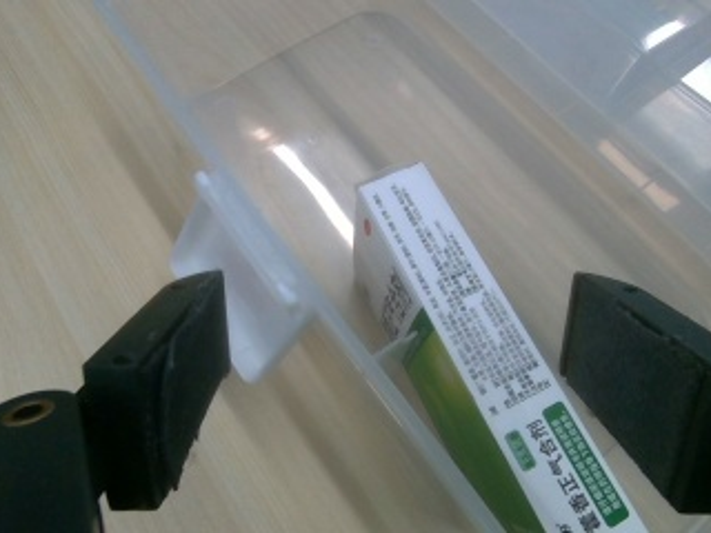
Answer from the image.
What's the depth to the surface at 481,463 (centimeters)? 15.7 centimetres
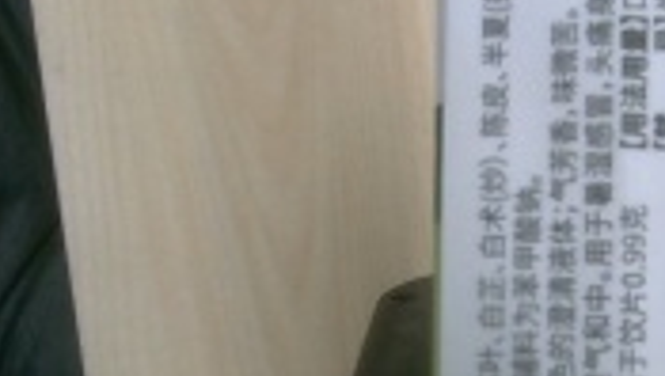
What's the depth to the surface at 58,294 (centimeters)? 36.5 centimetres
